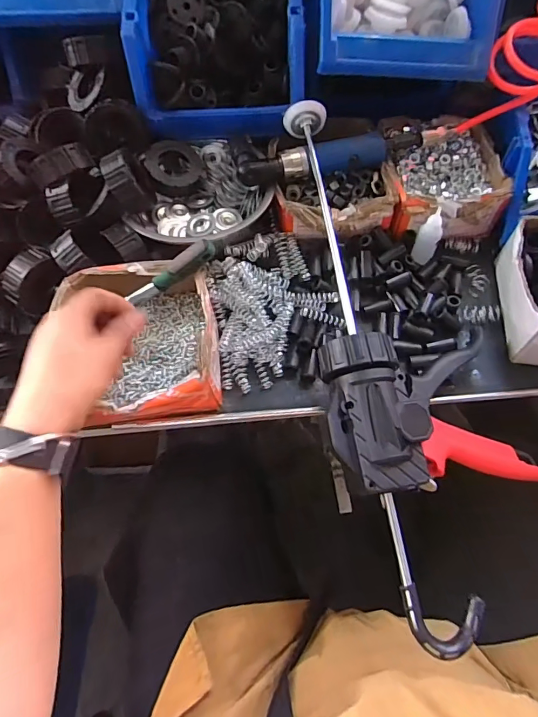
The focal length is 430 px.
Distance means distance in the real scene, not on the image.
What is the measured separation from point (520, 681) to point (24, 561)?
17.34 inches

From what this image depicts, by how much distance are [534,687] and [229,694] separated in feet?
0.903

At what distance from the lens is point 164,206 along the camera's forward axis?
50.3cm

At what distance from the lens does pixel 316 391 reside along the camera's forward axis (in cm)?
44.3

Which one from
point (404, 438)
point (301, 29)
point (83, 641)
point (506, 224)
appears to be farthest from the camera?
point (83, 641)

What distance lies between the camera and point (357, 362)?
1.159ft

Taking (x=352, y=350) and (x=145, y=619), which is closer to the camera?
(x=352, y=350)

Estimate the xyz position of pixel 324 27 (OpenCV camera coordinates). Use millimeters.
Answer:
(59, -349, 405)

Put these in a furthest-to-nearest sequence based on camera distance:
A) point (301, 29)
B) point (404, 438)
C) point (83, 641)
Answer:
point (83, 641)
point (301, 29)
point (404, 438)

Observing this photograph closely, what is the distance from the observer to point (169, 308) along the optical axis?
467mm

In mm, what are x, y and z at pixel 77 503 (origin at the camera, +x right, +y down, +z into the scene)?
(-365, 267, 871)

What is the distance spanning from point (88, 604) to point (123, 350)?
0.728 meters

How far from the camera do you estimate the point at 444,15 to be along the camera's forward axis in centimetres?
45.8

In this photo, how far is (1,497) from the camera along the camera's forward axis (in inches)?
11.39

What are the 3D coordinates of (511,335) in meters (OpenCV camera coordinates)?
(0.252, -0.027, 0.440)

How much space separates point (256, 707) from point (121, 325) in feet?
1.186

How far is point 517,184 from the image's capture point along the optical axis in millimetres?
453

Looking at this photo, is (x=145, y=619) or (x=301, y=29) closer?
(x=301, y=29)

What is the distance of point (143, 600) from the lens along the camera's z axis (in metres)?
0.487

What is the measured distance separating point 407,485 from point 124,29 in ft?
1.713

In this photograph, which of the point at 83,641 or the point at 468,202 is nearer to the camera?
the point at 468,202

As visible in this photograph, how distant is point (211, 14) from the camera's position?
0.460 m

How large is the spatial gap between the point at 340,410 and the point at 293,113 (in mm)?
341
